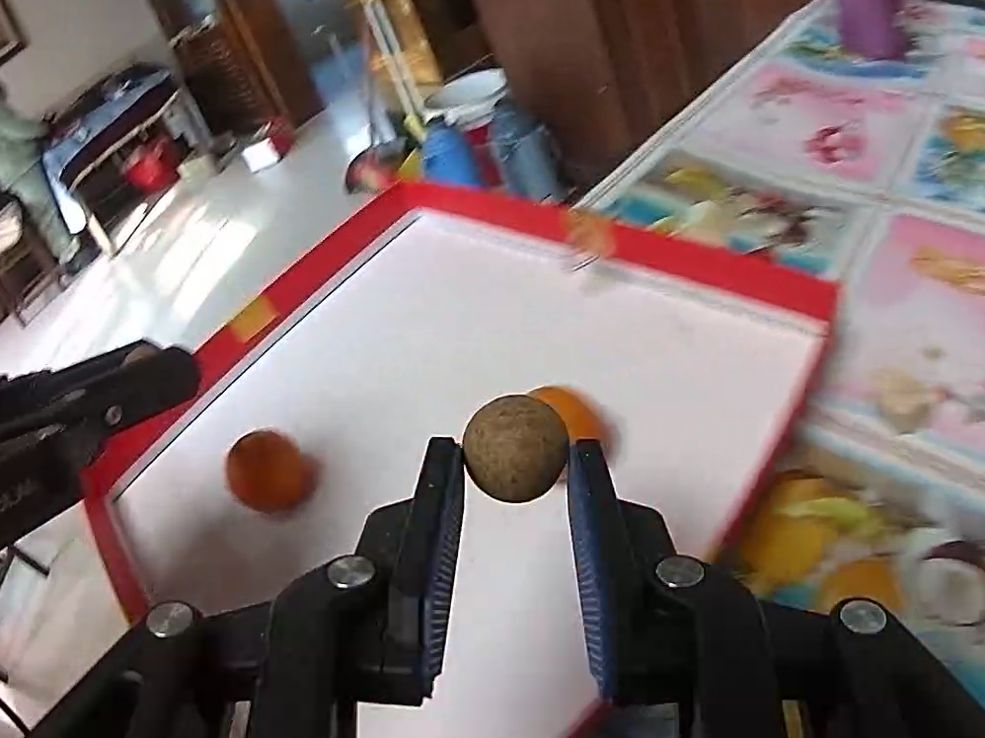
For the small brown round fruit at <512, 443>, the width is 2.2 centimetres.
